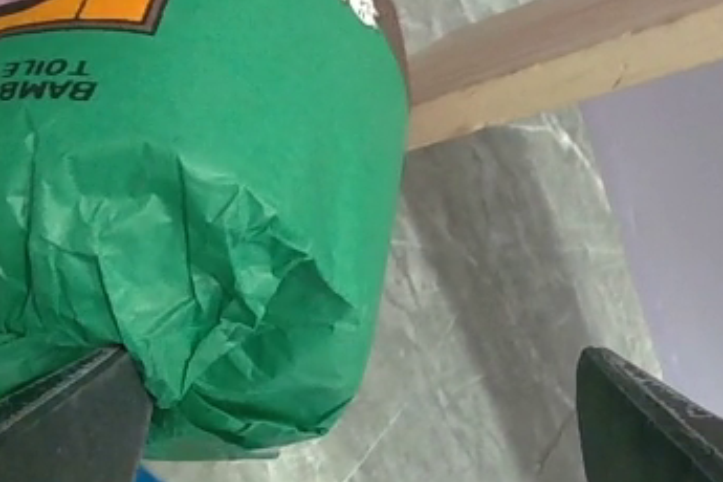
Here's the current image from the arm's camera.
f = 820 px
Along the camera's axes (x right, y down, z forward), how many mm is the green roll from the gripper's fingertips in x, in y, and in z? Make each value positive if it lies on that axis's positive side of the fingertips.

-34, -36, -21

